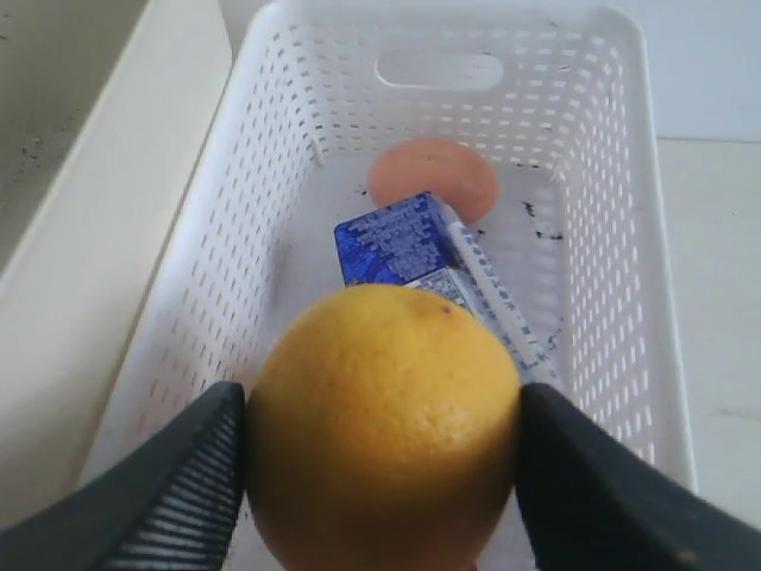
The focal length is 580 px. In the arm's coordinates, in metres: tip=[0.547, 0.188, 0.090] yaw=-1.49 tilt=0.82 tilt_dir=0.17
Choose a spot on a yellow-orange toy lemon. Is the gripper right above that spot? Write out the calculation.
Yellow-orange toy lemon: pixel (381, 394)
Where the gripper would land: (386, 427)
Offset right in the picture ≈ 0.001 m
Offset up in the picture ≈ 0.000 m
Picture right, in the arm's axes = (cos(yaw), sin(yaw)) = (cos(-1.49), sin(-1.49)) = (0.081, -0.997)
Picture up, in the arm's axes = (-sin(yaw), cos(yaw)) = (0.997, 0.081)
Move = offset right * picture right + offset up * picture up = 0.001 * (0.081, -0.997) + 0.000 * (0.997, 0.081) = (0.000, -0.001) m
Goal = tip + move = (0.547, 0.188) + (0.000, -0.001) = (0.547, 0.187) m
Distance to move = sqrt(0.000^2 + (-0.001)^2) = 0.001 m
Lined up (within 0.02 m)? 0.001 < 0.02, so yes
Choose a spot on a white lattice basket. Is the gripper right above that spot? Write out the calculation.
White lattice basket: pixel (595, 238)
Where the gripper would land: (386, 427)
Offset right in the picture ≈ 0.074 m
Offset up in the picture ≈ 0.084 m
Picture right, in the arm's axes = (cos(yaw), sin(yaw)) = (cos(-1.49), sin(-1.49)) = (0.081, -0.997)
Picture up, in the arm's axes = (-sin(yaw), cos(yaw)) = (0.997, 0.081)
Move = offset right * picture right + offset up * picture up = 0.074 * (0.081, -0.997) + 0.084 * (0.997, 0.081) = (0.090, -0.067) m
Goal = tip + move = (0.547, 0.188) + (0.090, -0.067) = (0.637, 0.121) m
Distance to move = sqrt(0.090^2 + (-0.067)^2) = 0.112 m
Lined up (within 0.02 m)? 0.112 >= 0.02, so no
